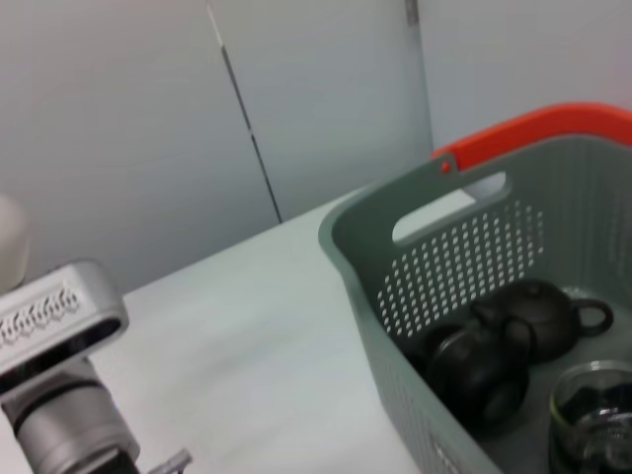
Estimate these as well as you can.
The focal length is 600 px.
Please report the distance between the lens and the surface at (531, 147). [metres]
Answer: 0.484 metres.
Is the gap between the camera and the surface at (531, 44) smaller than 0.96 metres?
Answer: Yes.
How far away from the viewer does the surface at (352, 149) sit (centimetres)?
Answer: 85.9 centimetres.
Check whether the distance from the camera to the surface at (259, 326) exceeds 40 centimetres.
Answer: Yes.
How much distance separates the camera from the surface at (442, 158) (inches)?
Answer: 18.0 inches.
